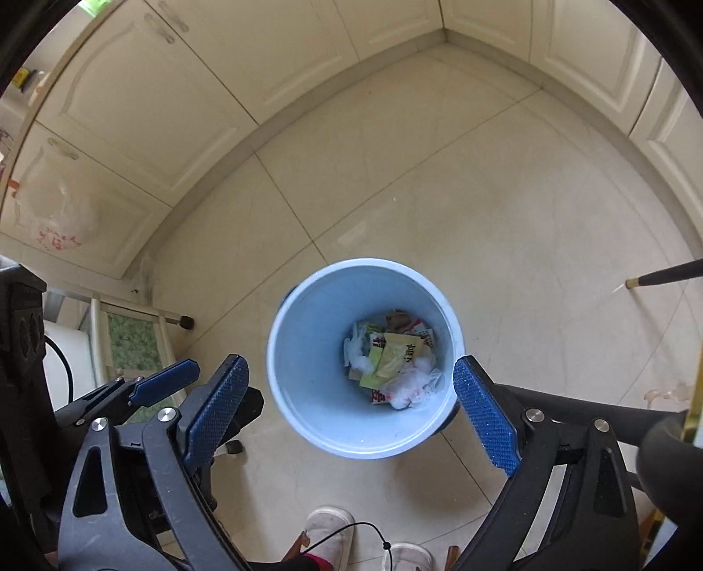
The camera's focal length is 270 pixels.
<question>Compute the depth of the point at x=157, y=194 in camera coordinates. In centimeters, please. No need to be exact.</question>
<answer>74 cm</answer>
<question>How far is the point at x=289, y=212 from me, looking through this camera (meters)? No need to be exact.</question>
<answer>0.71 m</answer>
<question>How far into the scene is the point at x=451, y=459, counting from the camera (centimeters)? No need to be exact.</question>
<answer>43 cm</answer>
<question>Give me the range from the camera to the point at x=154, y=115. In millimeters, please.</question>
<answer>520 mm</answer>
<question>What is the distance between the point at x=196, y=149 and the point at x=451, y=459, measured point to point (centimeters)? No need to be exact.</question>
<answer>110 cm</answer>
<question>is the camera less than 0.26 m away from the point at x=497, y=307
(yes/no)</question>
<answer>no</answer>
